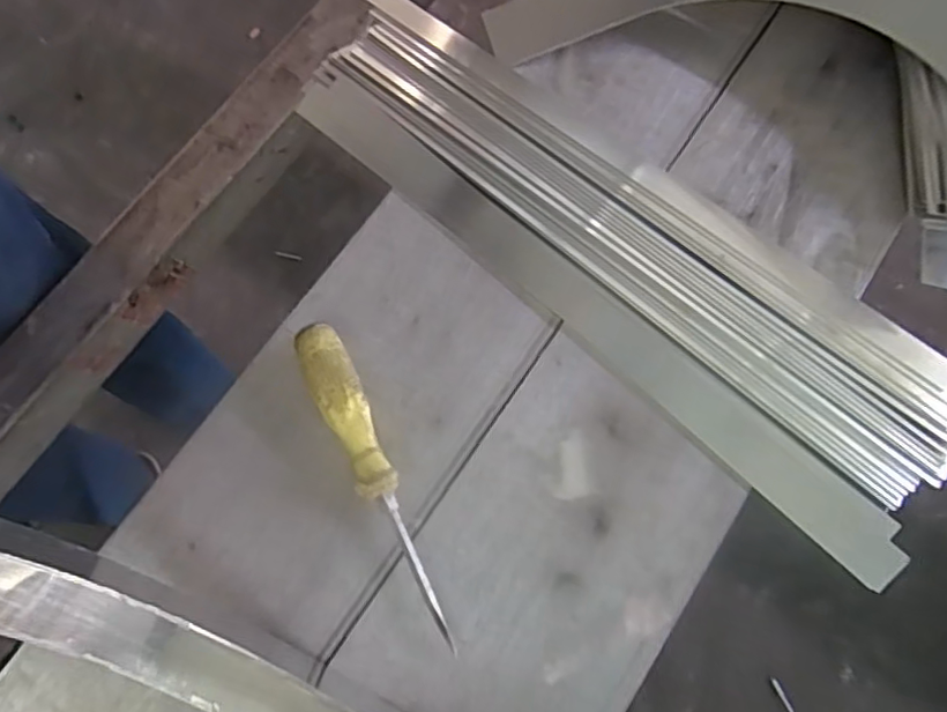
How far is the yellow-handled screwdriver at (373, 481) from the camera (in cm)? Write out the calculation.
Edges: (320, 323), (452, 652)
Actual size across the view ≈ 20.9 cm
Size in the image = √((452 − 320)² + (652 − 323)²) = 354 px
Focal length ≈ 650 px
Depth = focal length × actual size / size in the image = 650 × 20.9 / 354 = 38.4 cm
